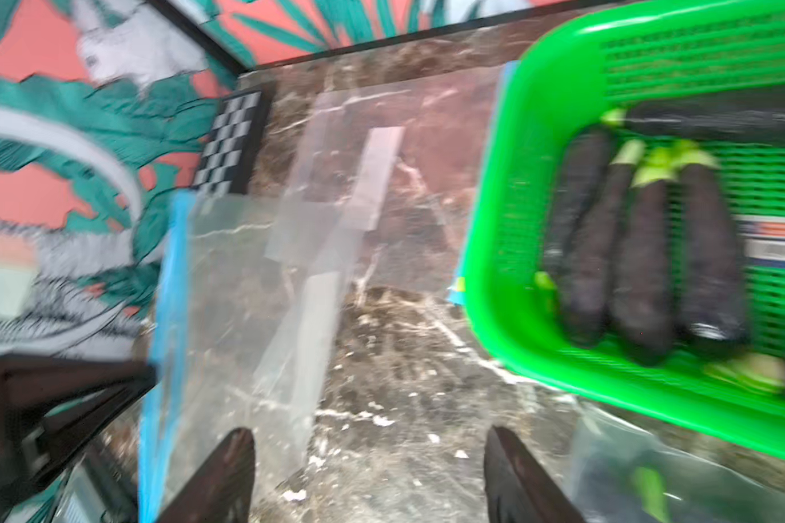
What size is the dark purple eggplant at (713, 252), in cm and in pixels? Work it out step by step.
Real size: about 13.9 cm
Opposite edges: (711, 155), (716, 359)
Size in the image = sqrt((716 - 711)^2 + (359 - 155)^2) = 204 px
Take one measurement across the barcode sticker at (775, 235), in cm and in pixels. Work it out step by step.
Real size: about 3.5 cm
Opposite edges: (772, 267), (777, 216)
Size in the image = sqrt((777 - 772)^2 + (267 - 216)^2) = 51 px
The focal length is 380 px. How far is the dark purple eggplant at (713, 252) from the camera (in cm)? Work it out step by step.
Depth = focal length * real size / size in the image = 380 * 13.9 / 204 = 25.9 cm
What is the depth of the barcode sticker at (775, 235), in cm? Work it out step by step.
Depth = focal length * real size / size in the image = 380 * 3.5 / 51 = 26.1 cm
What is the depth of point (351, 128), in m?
0.566
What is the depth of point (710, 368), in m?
0.253
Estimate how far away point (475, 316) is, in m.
0.278
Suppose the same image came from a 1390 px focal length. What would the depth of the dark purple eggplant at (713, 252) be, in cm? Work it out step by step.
Depth = focal length * real size / size in the image = 1390 * 13.9 / 204 = 94.7 cm
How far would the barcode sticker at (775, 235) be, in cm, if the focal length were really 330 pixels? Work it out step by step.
Depth = focal length * real size / size in the image = 330 * 3.5 / 51 = 22.6 cm
